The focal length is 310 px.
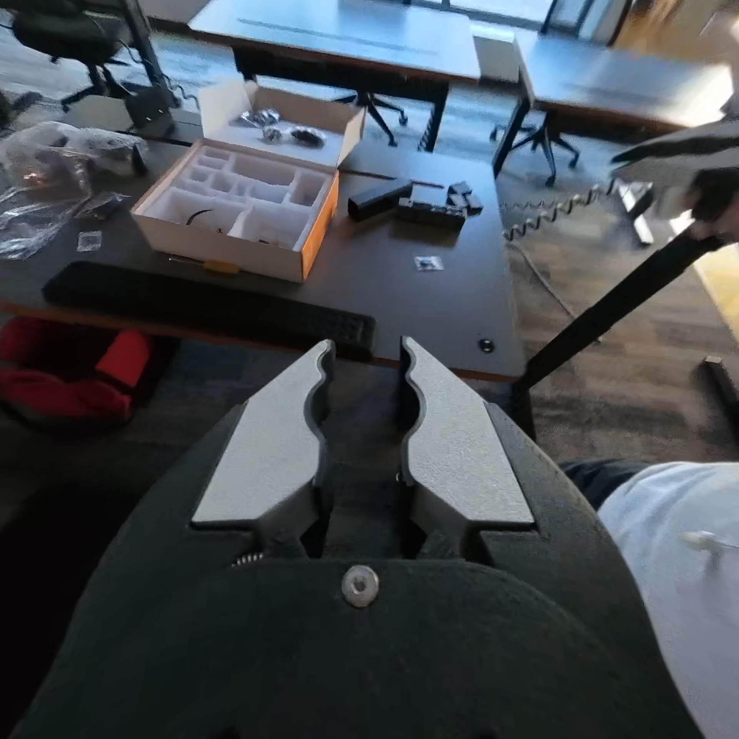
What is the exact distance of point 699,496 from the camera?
12.50 inches

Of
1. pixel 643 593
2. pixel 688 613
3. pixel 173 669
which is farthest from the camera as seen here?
pixel 643 593

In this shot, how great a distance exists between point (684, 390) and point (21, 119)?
13.336ft

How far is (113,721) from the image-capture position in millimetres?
38

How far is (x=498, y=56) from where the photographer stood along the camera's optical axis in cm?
277.0

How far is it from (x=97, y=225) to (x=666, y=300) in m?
2.538

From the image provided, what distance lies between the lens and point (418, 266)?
2.350 feet

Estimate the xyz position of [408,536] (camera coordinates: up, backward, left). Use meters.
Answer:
(-0.545, -1.011, -0.129)

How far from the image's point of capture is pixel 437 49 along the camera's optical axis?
1408 mm

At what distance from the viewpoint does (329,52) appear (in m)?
1.276

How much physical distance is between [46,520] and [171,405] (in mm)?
632

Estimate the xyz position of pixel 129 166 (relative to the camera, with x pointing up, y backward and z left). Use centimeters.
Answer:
(48.4, -73.7, 57.0)

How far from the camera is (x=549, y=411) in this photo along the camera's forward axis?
136.5 centimetres

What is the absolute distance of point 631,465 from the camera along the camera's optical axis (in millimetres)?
561

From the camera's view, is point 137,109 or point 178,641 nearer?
point 178,641

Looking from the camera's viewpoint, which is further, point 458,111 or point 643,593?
point 458,111

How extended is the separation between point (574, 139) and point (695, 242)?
2621 mm

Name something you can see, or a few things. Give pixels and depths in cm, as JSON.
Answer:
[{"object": "open orange box", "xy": [239, 212], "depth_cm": 64.8}, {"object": "black keyboard", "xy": [208, 300], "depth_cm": 58.2}, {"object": "dark counter", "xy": [400, 288], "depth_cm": 67.8}]
